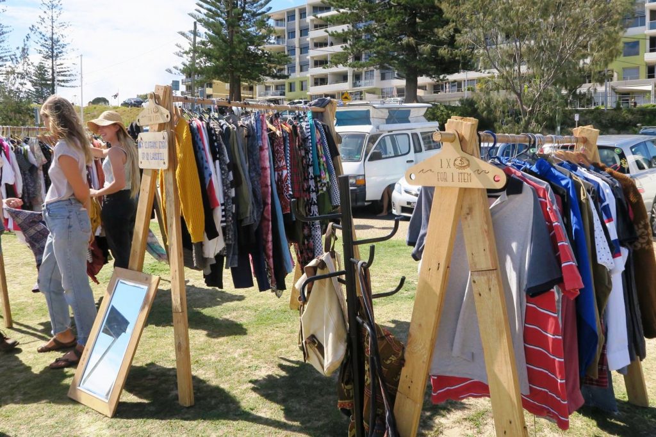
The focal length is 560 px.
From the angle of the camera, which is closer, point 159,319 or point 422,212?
point 422,212

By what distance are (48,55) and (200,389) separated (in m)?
48.2

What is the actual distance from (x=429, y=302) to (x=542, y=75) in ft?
75.8

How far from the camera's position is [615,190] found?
315 centimetres

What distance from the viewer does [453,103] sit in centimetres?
4747

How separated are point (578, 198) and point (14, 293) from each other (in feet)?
21.0

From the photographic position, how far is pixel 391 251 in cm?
826

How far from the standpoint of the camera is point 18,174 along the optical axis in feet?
23.3

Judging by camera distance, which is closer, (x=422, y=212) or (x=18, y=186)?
(x=422, y=212)

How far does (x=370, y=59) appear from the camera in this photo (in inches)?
1358

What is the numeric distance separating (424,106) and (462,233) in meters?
12.6

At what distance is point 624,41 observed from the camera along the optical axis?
4941 centimetres

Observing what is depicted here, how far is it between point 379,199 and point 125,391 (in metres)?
8.96

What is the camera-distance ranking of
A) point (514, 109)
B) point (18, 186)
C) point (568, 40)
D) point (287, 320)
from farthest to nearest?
point (514, 109) → point (568, 40) → point (18, 186) → point (287, 320)

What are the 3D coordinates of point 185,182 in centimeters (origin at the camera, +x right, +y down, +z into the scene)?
(-93, -23, 361)

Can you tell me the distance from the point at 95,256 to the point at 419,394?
14.2 ft

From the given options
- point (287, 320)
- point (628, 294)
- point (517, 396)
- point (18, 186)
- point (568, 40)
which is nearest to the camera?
point (517, 396)

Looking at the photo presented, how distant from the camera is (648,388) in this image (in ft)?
12.6

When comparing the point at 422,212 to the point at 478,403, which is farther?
the point at 478,403

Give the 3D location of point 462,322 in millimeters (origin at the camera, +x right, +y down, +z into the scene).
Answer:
(655, 509, 2709)

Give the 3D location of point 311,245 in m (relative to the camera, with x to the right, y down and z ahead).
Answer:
(-0.13, 0.22, 4.45)

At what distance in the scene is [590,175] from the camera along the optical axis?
10.2 feet

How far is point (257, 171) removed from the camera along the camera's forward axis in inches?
159
